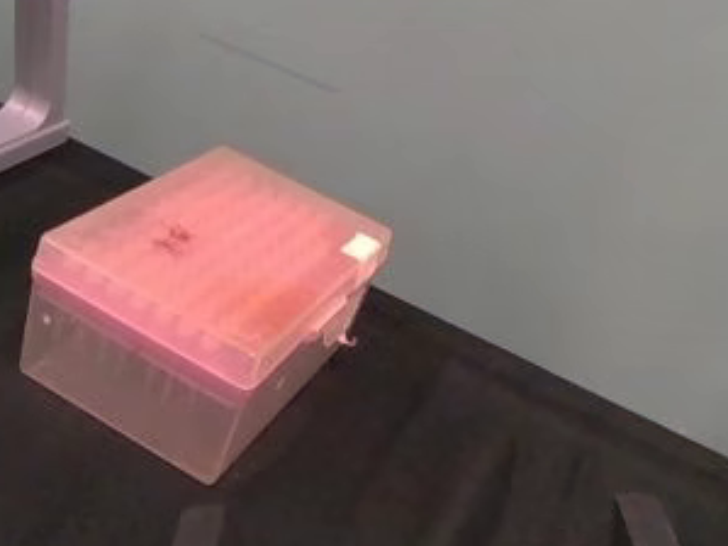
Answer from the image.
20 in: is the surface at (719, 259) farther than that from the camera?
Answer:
yep
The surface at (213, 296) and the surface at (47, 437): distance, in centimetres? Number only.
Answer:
6.8
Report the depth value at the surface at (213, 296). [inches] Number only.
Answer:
12.0
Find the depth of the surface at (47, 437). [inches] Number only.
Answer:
12.0
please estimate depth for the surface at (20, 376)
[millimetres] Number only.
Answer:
323
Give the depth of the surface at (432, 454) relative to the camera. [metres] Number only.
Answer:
0.360
